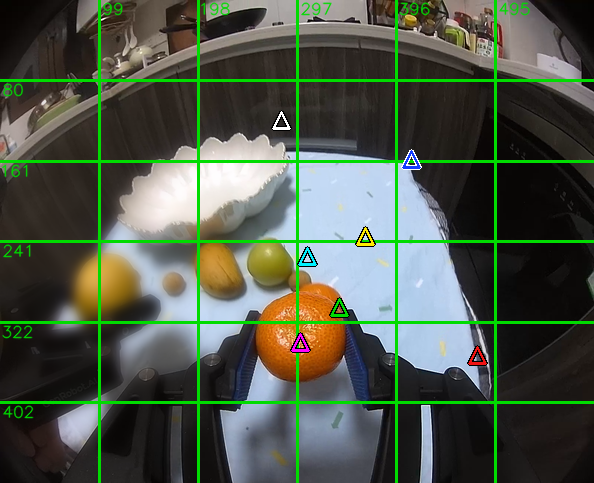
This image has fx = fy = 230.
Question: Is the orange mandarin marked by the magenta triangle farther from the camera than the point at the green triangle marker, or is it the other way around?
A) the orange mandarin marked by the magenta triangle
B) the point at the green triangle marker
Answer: B)

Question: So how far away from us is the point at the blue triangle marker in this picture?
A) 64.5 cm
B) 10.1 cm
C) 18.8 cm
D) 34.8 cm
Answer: A)

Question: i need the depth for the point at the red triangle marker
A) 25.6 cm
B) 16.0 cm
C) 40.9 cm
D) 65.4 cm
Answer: B)

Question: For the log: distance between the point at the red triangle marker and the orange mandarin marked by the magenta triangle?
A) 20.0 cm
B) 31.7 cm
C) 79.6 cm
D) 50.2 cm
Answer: A)

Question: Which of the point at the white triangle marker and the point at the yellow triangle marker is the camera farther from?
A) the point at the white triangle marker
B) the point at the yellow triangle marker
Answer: A)

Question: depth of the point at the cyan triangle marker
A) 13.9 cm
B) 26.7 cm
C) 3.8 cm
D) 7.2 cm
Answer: B)

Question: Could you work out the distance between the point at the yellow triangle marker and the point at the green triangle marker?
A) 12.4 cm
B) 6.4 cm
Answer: A)

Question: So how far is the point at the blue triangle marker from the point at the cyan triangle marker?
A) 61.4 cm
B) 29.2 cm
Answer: A)

